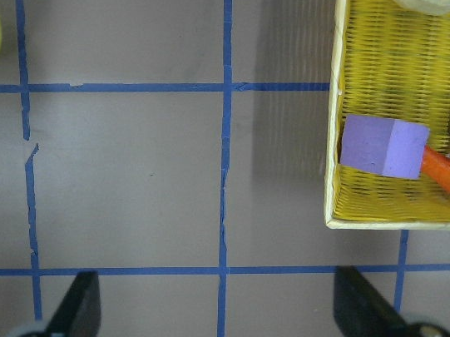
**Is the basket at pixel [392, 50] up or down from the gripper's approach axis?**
up

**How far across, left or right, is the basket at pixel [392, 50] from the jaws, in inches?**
right 9.0 inches

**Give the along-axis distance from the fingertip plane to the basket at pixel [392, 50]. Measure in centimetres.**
approximately 31.0 centimetres

